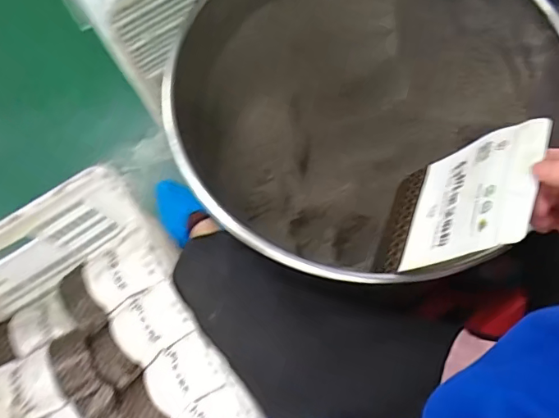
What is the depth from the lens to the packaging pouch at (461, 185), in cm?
48.9
